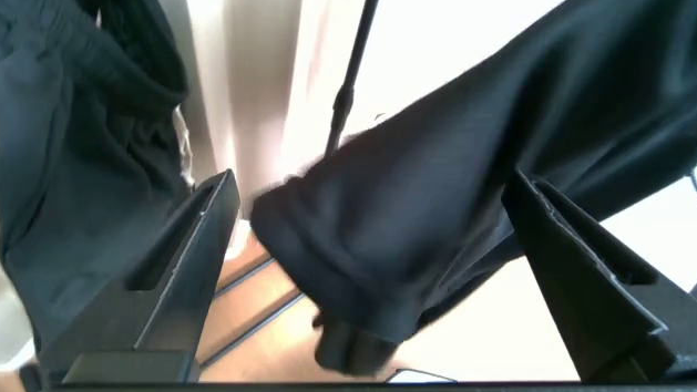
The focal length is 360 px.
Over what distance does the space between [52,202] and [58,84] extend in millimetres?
75

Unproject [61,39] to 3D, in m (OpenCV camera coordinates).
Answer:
(-0.176, -0.096, 0.216)

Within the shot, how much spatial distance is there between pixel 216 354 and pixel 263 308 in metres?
0.20

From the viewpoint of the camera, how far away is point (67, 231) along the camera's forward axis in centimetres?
23.8

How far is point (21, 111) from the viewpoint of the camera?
0.20 metres

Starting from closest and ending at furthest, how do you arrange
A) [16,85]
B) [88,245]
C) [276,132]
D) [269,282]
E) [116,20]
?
[16,85], [88,245], [116,20], [276,132], [269,282]

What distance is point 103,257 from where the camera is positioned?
0.27m

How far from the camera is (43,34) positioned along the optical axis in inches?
8.17

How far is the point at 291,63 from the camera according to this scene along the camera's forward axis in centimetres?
73.7

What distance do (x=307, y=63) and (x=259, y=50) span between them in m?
0.11

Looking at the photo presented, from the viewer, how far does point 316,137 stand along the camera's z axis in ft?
3.28

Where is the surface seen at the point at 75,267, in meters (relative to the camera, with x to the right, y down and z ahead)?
(-0.192, 0.050, 0.248)

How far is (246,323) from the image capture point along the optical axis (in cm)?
116.4

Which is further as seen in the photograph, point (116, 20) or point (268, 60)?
point (268, 60)

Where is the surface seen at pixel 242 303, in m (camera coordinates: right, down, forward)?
(-0.357, 0.362, 1.194)

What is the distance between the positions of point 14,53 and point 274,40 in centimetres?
52.9

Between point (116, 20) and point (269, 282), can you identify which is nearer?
point (116, 20)

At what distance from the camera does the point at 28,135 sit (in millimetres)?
202

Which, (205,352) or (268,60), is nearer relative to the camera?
(268,60)

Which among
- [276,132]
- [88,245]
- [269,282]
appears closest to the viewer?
[88,245]

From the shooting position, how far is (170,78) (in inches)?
13.83

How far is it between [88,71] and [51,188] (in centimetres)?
8.1

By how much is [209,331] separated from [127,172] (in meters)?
0.97
